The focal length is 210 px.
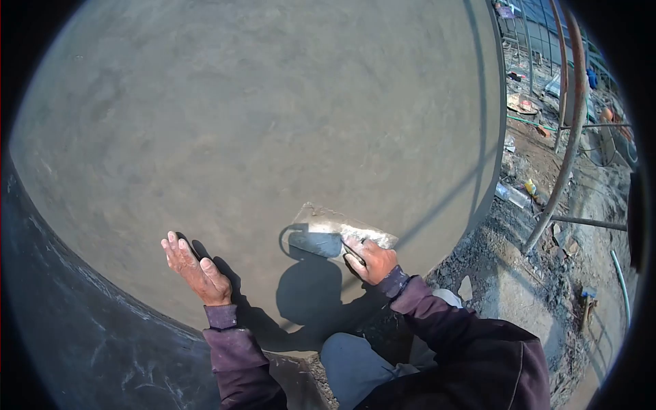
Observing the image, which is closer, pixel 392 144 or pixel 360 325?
pixel 392 144

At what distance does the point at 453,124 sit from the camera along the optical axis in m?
0.383

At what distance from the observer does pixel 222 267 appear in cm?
33.4

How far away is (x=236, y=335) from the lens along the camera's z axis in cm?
29.0

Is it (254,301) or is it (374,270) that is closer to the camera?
(374,270)

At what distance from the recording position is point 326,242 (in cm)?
40.7

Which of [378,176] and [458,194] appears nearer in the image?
[378,176]

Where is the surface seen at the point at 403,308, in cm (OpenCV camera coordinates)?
(15.4, 16.7, 35.8)

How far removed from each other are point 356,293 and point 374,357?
0.210 m

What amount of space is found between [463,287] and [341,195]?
749 mm

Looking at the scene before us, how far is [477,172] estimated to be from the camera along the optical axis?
0.563m

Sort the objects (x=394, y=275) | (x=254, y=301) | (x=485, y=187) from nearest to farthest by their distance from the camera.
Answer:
(x=394, y=275)
(x=254, y=301)
(x=485, y=187)

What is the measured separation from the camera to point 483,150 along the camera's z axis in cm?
50.8

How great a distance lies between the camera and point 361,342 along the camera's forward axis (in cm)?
57.6

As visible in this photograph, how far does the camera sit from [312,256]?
16.58 inches

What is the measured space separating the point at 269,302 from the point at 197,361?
0.238 meters

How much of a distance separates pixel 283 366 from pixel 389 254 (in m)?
0.593

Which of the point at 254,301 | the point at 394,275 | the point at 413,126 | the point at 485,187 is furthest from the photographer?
the point at 485,187

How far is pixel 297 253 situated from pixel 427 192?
34.5 cm

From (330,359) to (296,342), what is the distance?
16.7cm

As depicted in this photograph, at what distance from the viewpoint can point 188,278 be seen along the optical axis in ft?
0.896

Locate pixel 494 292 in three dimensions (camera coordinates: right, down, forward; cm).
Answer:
(72.5, 30.3, 63.0)

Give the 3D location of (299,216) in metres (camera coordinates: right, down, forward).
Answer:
(-0.039, -0.007, 0.343)
